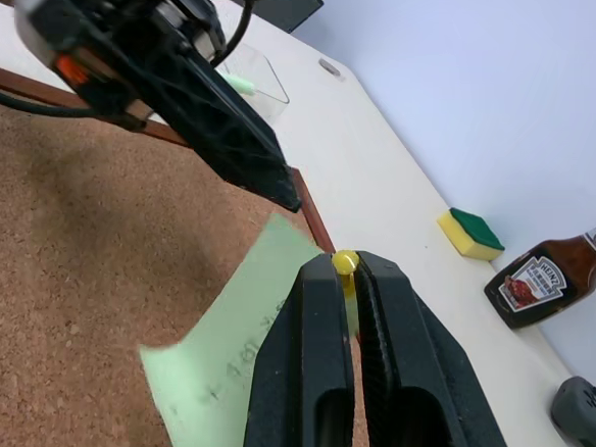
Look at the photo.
Tell me: the yellow pushpin seen at (344, 261) or the spot at pixel (395, 88), which is nearer the camera? Tell me briefly.
The closer one is the yellow pushpin seen at (344, 261).
How far into the scene is the spot at pixel (55, 246), counting from the camera (mm)? Tell me briefly.
Around 193 millimetres.
Please determine how far apart the spot at pixel (395, 88) and the yellow pushpin seen at (344, 261) are. (Unit: mm) Tell me briefly.
roughly 803 millimetres
Tell me the distance from the viewpoint to the spot at pixel (29, 10). (Unit: mm) Tell me briefly.
Its depth is about 133 millimetres.
